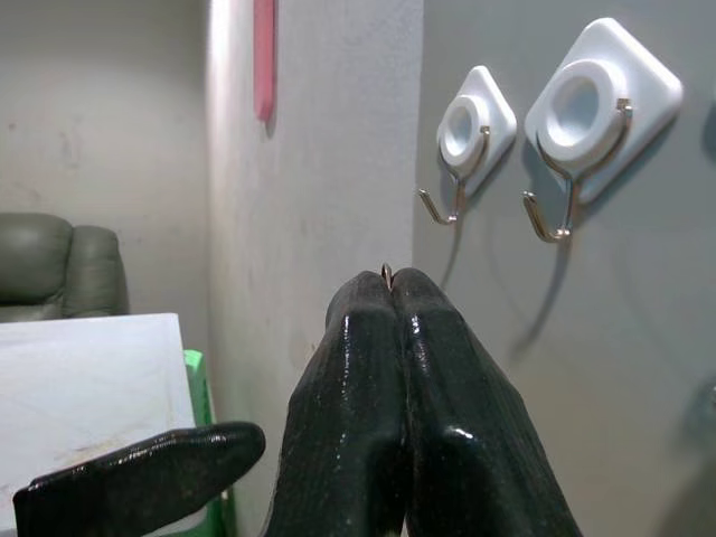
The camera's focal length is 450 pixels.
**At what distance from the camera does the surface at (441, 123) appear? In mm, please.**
209mm

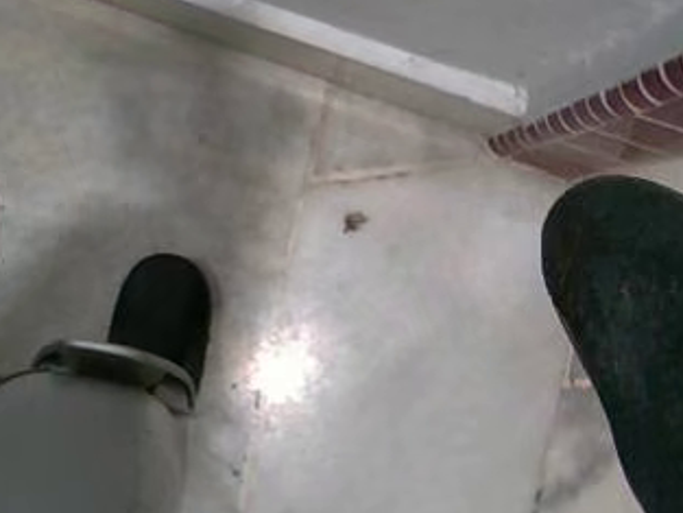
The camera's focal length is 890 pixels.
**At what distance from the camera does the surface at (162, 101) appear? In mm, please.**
631mm

